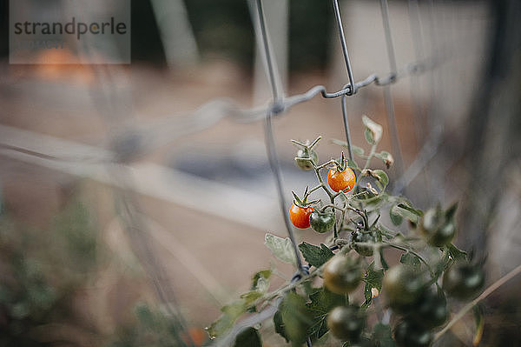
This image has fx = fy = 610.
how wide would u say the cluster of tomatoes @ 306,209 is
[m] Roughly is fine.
0.04 meters
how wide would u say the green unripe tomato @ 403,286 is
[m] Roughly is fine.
0.02 meters
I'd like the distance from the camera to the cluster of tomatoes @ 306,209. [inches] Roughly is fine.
16 inches
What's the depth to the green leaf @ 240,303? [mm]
366 millimeters
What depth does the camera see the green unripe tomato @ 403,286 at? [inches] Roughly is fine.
13 inches
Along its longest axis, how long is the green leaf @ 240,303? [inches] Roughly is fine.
2 inches
